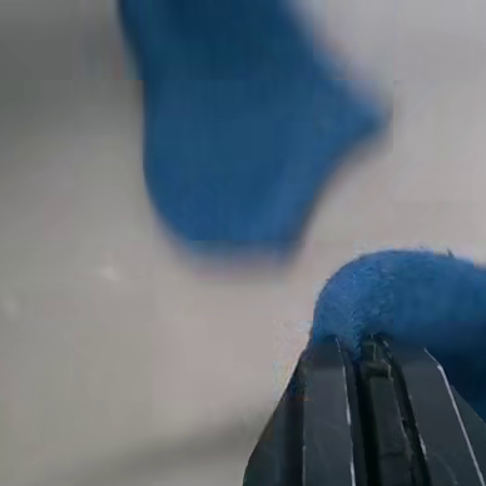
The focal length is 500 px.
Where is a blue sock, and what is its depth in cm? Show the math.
Pixel: (253, 119)
Opposite edges: (144, 125), (377, 125)
Span in pixels = 377 − 144 = 233 px
Physical span ≈ 8.1 cm
Distance = focal length × physical span / span in pixels = 500 × 8.1 / 233 = 17.4 cm
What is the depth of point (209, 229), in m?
0.15
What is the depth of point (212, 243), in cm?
14.7
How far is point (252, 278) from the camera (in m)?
0.14
